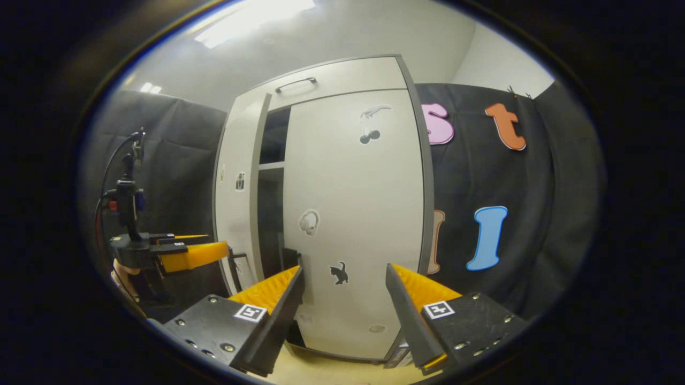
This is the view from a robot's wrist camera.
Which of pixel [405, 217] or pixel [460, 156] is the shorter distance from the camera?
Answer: pixel [405, 217]
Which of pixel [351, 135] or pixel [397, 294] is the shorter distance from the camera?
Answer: pixel [397, 294]
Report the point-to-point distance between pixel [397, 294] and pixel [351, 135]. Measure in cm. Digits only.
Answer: 26.7
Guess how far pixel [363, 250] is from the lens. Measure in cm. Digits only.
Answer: 26.4
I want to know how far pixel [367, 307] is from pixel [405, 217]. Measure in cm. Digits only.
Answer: 20.6
